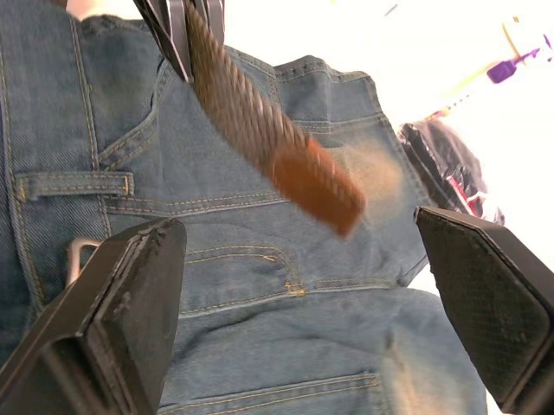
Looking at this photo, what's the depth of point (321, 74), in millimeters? Its depth is about 363 millimeters.
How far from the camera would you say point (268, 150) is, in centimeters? I'd say 13.1 centimeters.
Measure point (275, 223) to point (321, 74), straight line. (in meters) Somewhere around 0.181 meters.
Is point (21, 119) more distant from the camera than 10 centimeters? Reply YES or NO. YES
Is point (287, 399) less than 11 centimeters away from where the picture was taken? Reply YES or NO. NO
